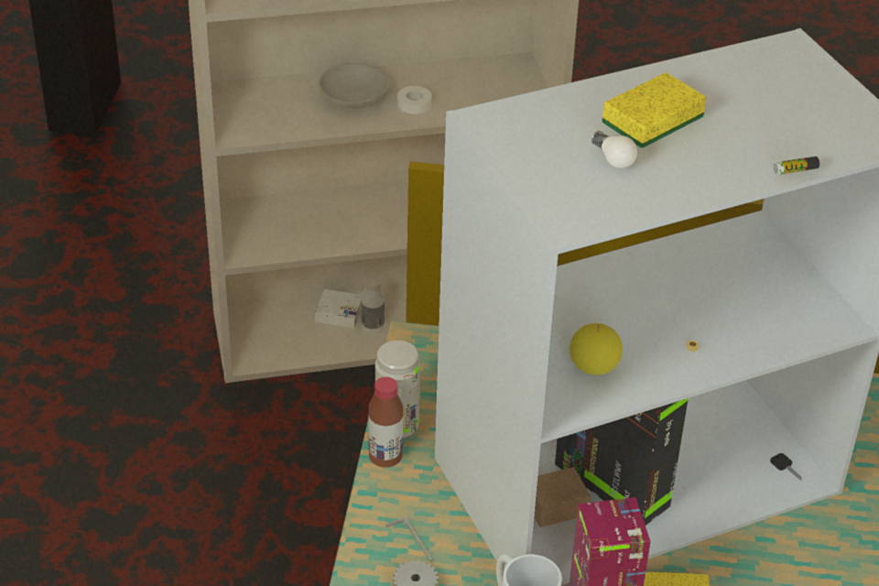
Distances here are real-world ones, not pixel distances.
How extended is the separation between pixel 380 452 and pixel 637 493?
1.153 ft

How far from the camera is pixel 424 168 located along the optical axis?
267.4 cm

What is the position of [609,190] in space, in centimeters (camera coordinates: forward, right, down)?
(187.5, 18.5, -11.1)

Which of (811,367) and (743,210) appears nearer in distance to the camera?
(811,367)

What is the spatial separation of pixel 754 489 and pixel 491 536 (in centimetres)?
37.4

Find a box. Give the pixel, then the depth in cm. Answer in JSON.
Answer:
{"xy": [558, 496], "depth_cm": 224.6}

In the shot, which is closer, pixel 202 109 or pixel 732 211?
pixel 732 211

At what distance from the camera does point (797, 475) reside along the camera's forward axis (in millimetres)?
2334

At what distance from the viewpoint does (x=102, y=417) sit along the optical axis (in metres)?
3.419

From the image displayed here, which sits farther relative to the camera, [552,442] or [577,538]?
[552,442]

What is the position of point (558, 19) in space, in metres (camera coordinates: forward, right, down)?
(3.164, 0.219, -0.502)

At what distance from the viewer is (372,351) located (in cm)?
356.1

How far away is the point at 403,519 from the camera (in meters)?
2.264

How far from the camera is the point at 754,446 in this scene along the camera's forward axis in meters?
2.379

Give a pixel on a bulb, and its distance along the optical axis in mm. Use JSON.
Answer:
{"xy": [616, 148], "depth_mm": 1884}

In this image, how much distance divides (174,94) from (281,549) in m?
1.507

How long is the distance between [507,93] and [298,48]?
408 millimetres

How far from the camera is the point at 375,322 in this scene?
140.91 inches

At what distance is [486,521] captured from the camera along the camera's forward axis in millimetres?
2218
